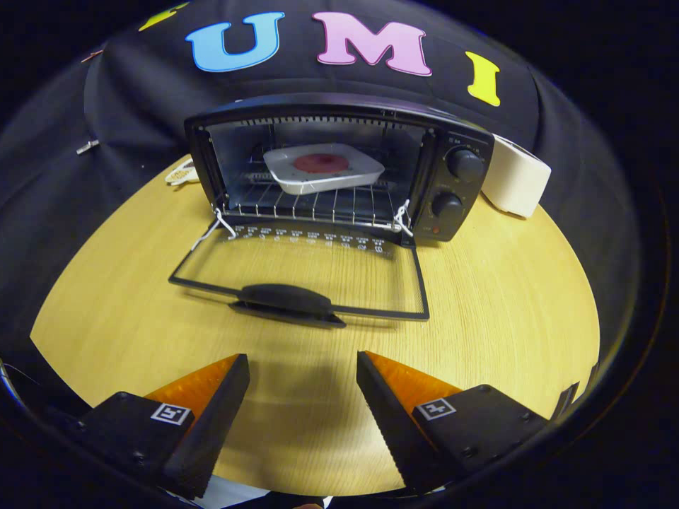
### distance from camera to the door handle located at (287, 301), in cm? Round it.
Depth: 20 centimetres.

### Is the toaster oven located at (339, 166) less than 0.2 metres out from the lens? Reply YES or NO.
NO.

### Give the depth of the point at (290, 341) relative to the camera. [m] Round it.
About 0.21 metres from the camera.

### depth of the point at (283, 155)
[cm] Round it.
Around 31 centimetres.

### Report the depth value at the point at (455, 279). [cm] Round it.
About 28 centimetres from the camera.

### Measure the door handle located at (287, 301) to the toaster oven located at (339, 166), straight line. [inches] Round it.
About 8 inches, straight-line.

